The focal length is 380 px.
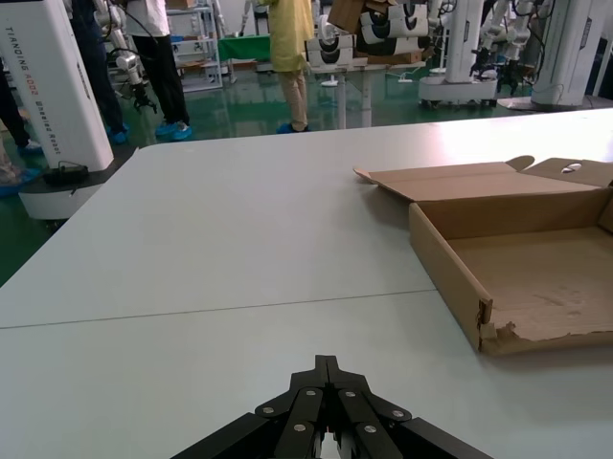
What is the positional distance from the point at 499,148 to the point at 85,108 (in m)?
1.875

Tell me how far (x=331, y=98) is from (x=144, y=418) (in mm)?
4284

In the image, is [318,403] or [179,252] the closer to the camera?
[318,403]

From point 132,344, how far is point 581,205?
20.12 inches

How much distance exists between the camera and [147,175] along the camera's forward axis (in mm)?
726

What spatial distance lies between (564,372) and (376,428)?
10.48 inches

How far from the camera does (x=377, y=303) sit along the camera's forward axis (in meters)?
0.370

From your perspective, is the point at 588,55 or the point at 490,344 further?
the point at 588,55

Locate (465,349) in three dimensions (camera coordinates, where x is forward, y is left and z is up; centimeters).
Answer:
(31.1, -13.5, -10.2)

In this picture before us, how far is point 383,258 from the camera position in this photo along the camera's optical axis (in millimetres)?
437

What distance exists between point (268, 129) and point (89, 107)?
172.2 cm

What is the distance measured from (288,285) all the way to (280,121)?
330.9 centimetres

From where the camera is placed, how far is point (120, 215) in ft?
1.899

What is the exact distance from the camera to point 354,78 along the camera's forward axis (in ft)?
8.171

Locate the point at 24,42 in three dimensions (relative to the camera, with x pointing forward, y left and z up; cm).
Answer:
(164.6, 123.7, 82.1)

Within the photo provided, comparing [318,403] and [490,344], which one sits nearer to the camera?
[318,403]

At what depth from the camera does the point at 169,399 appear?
29.1 centimetres

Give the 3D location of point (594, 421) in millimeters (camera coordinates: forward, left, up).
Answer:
(252, -197, -131)

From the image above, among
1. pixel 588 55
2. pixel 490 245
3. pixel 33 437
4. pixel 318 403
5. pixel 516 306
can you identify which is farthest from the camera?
pixel 588 55

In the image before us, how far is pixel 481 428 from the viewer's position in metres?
0.253

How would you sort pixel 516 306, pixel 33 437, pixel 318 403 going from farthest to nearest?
pixel 516 306, pixel 33 437, pixel 318 403

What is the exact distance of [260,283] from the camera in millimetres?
412

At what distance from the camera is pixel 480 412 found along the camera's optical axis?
0.263 m
